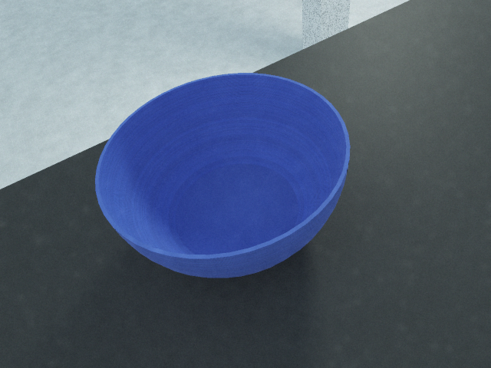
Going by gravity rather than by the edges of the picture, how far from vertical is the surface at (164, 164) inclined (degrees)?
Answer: 31°.
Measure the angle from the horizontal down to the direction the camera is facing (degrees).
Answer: 49°.
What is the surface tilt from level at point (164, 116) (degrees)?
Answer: 81°.
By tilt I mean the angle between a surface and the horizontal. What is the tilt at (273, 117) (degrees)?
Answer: 67°.
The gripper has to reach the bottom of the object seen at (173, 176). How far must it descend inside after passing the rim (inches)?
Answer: 2.7 inches.
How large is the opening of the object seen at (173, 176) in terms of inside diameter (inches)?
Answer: 6.3 inches.
